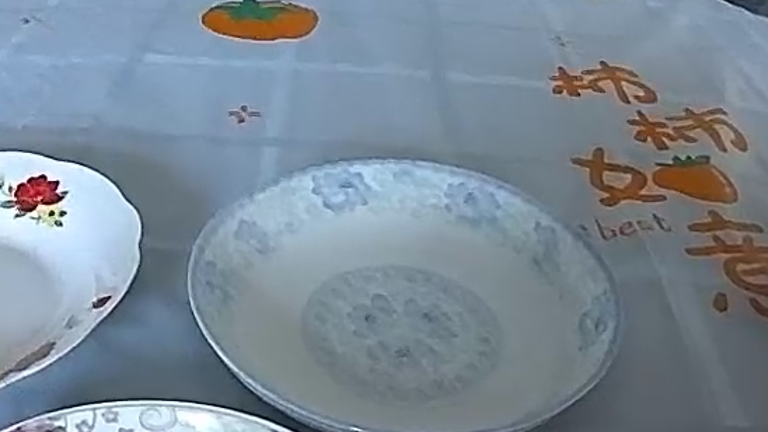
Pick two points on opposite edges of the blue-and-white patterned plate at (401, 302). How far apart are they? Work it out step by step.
Physical size: about 17.2 cm
Opposite edges: (191, 305), (617, 305)
Apparent size = 617 - 191 = 426 px
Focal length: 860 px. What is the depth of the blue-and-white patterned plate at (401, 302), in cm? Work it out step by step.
Depth = focal length * physical size / apparent size = 860 * 17.2 / 426 = 34.7 cm
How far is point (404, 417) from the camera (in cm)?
31.3
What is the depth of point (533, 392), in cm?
31.7
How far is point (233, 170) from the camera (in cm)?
46.5
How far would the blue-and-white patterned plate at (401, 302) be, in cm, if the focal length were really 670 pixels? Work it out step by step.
Depth = focal length * physical size / apparent size = 670 * 17.2 / 426 = 27.1 cm
